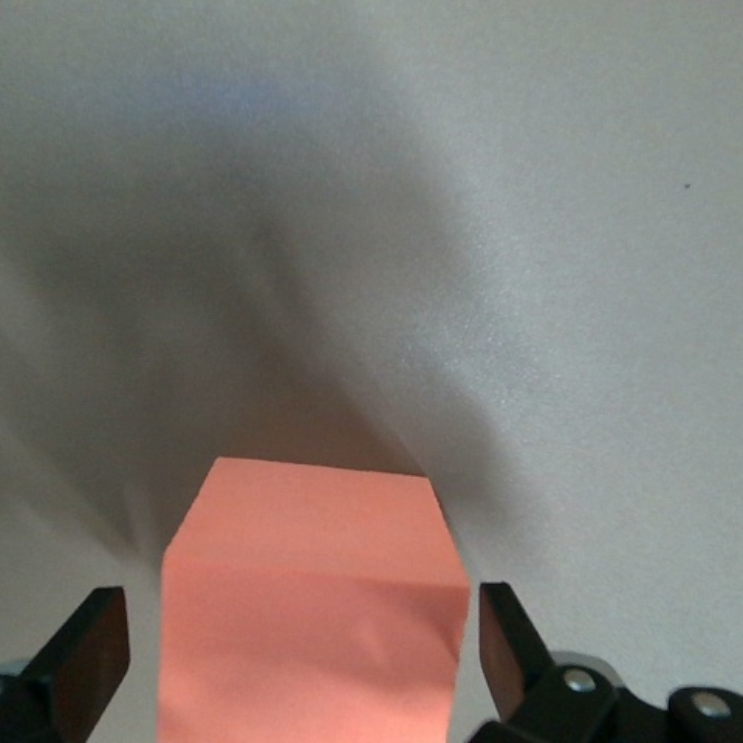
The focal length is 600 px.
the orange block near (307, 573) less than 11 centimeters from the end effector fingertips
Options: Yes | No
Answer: Yes
